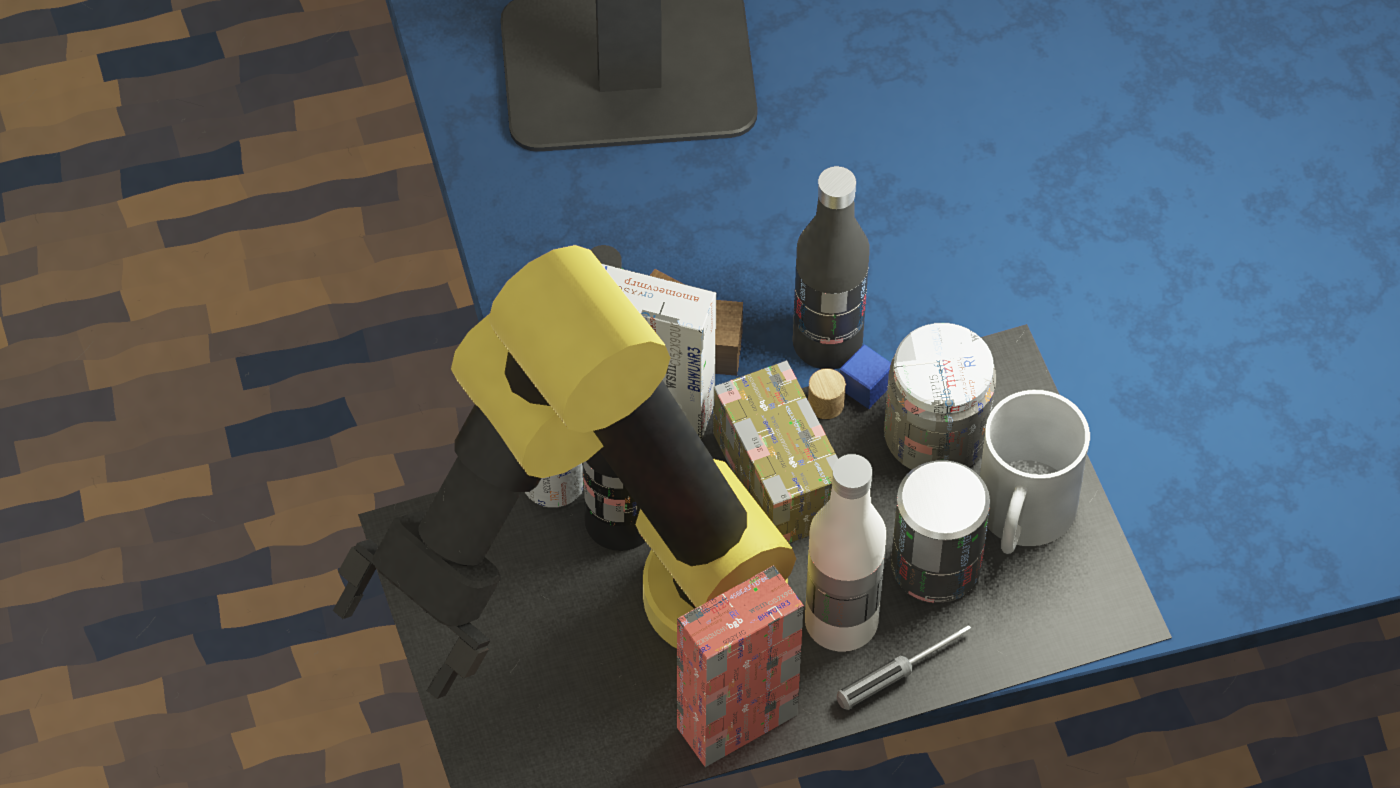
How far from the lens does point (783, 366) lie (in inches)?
124.55

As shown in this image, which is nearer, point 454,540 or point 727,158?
point 454,540

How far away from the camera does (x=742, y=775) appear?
3862 mm

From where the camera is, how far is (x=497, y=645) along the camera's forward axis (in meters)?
3.104

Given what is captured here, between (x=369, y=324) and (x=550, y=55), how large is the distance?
803 mm

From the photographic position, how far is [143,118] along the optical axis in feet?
14.116

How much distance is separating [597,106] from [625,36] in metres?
0.083

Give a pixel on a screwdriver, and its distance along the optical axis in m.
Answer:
(885, 676), 3.070 m

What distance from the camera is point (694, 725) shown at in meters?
3.014

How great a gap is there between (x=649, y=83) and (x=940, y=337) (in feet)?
1.379

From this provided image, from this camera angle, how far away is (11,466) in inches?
159.65

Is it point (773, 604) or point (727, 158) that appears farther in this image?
point (727, 158)

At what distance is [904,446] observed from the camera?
3168 millimetres

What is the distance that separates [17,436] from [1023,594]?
1373 millimetres

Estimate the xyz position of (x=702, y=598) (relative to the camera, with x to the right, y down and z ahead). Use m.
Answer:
(0.002, 0.161, 3.010)

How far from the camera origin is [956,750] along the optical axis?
3.879 metres

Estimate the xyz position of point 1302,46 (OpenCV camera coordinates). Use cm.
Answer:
(54.1, -31.2, 344.0)

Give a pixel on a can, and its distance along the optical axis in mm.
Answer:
(940, 531), 3036 mm

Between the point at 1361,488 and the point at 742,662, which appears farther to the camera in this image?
the point at 1361,488
